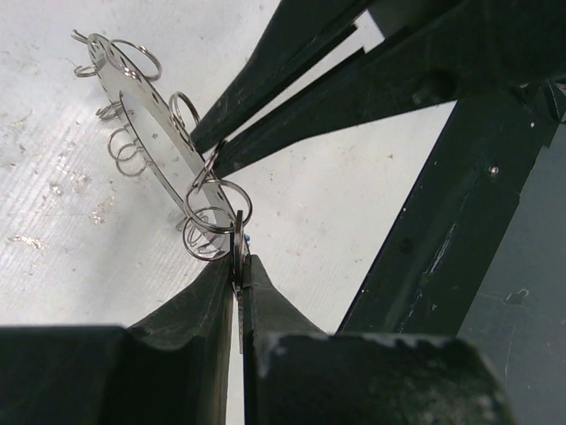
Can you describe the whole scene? A flat silver strip with a long slot and several wire rings is held up near black gripper fingers. Behind it is a pale, scuffed surface with a dark edge on the right. Beyond that edge is a plain grey area.
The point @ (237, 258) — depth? The depth is 13.0 cm.
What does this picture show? Black gripper fingers are around a flat silver metal piece with wire rings attached, above a scuffed whitish surface.
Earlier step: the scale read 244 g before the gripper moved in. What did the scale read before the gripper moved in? 244 g
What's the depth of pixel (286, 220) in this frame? 32.2 cm or so.
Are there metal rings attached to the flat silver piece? Yes, several metal rings.
